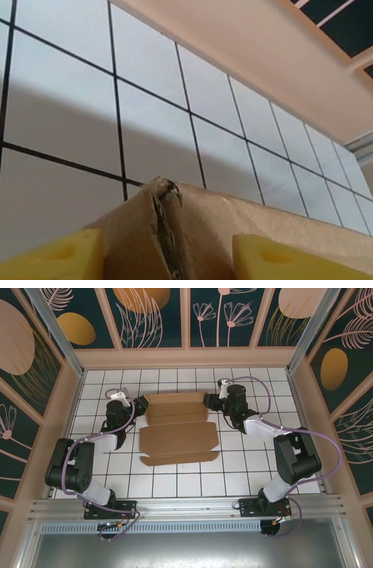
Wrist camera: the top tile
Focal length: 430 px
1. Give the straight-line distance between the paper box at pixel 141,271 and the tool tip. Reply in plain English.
Straight-line range from the fingertips to the paper box at pixel 141,271: 0.012 m.
